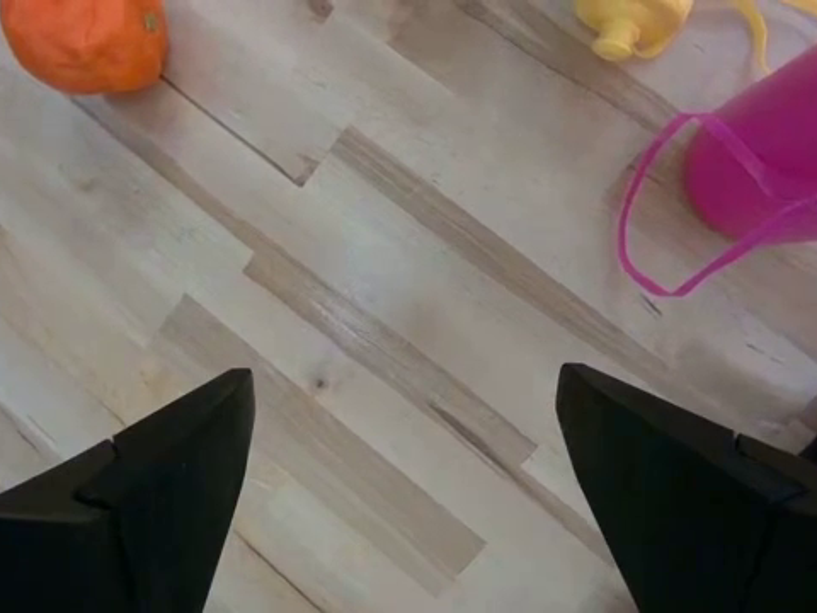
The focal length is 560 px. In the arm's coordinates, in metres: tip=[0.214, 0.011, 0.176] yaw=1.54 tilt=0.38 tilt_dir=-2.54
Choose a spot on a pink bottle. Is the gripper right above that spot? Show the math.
Pink bottle: pixel (799, 167)
Where the gripper would land: (470, 318)
Gap right in the image ≈ 0.107 m
Gap up in the image ≈ 0.057 m
Image right, in the arm's axes = (cos(yaw), sin(yaw)) = (cos(1.54), sin(1.54)) = (0.031, 1.000)
Image up, in the arm's axes = (-sin(yaw), cos(yaw)) = (-1.000, 0.031)
Move = gap right * image right + gap up * image up = 0.107 * (0.031, 1.000) + 0.057 * (-1.000, 0.031) = (-0.054, 0.109) m
Goal = tip + move = (0.214, 0.011) + (-0.054, 0.109) = (0.160, 0.120) m
Distance to move = sqrt((-0.054)^2 + 0.109^2) = 0.122 m
Lined up (within 0.02 m)? 0.122 >= 0.02, so no
